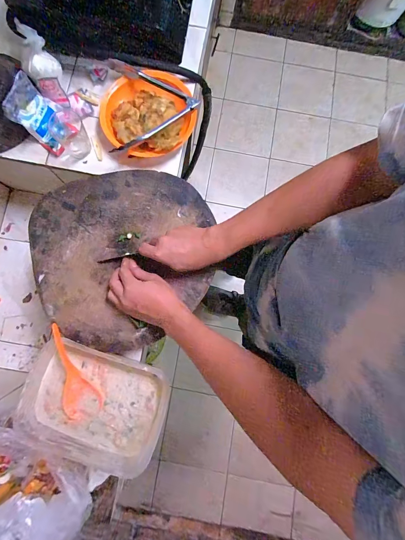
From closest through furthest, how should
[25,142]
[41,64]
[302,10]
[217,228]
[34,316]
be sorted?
[217,228] < [41,64] < [25,142] < [34,316] < [302,10]

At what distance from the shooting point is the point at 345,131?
58.94 inches

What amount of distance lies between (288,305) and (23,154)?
625mm

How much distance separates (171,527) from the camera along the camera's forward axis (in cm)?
122.9

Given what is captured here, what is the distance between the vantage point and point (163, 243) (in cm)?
47.4

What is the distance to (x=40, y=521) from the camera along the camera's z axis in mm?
467

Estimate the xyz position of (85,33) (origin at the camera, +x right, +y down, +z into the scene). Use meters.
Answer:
(-0.252, -0.511, 0.529)

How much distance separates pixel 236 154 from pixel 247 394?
1307mm

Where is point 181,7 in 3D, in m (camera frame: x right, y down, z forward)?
(-0.046, -0.580, 0.553)

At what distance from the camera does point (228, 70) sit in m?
1.427

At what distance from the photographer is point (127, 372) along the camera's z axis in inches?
22.16

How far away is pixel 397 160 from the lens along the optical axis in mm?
318

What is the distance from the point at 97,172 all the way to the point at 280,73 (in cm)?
138.0

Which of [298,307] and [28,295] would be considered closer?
[298,307]

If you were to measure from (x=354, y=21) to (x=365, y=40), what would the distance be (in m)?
0.147

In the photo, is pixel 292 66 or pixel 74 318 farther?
pixel 292 66

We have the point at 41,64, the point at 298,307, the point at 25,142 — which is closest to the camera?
the point at 298,307

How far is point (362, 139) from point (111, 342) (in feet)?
5.437

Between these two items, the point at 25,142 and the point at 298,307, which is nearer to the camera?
the point at 298,307

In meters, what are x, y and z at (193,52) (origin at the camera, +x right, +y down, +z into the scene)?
(-0.024, -0.589, 0.693)

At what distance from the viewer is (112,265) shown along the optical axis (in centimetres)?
53.1

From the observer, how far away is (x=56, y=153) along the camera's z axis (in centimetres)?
57.7

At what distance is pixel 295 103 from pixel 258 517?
1907 mm
